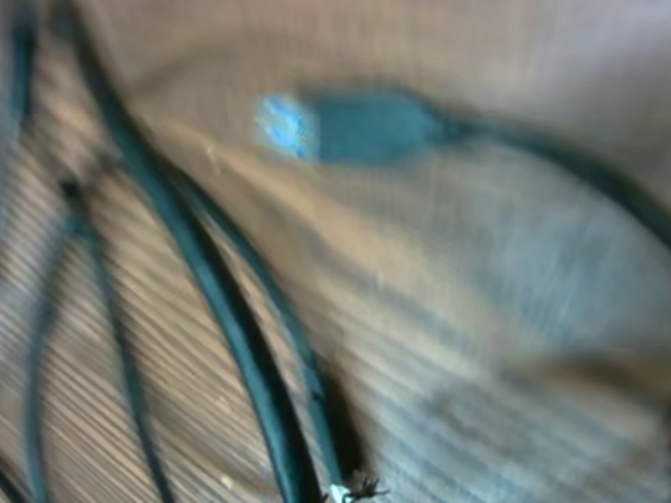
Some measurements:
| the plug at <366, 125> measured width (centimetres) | 1.7 |
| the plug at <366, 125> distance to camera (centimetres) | 13.0 |
